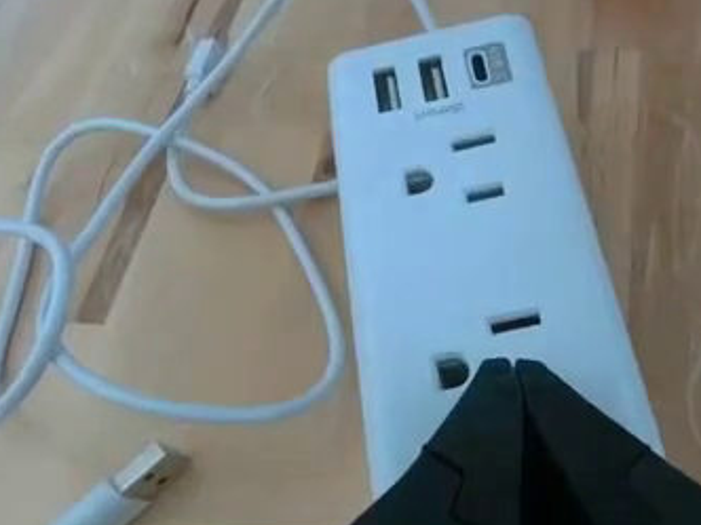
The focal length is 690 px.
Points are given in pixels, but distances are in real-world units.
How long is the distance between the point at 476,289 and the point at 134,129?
14.2cm

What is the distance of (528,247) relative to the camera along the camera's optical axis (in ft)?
0.377

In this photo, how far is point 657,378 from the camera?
13.4 centimetres

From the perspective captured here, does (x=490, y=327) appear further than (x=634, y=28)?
No

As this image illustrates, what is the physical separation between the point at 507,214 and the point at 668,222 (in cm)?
5.8

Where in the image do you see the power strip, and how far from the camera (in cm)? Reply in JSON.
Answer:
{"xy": [478, 230], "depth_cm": 11.9}

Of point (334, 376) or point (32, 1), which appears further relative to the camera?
point (32, 1)

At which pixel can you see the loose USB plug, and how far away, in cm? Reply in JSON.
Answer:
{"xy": [117, 496], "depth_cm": 15.4}

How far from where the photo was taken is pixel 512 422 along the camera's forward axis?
0.080m

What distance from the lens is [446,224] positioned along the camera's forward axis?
0.122 meters

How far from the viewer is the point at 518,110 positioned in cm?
13.0

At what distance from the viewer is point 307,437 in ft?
0.493

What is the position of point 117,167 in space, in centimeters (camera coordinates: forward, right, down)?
(21.1, -6.7, -2.8)

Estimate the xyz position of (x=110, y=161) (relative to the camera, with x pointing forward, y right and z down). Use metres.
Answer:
(0.214, -0.069, -0.030)

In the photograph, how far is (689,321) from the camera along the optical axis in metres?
0.138

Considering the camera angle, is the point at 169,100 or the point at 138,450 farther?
the point at 169,100

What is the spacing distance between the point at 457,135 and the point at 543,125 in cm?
1.7

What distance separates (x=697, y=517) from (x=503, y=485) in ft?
0.059

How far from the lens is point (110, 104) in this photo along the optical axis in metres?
0.229
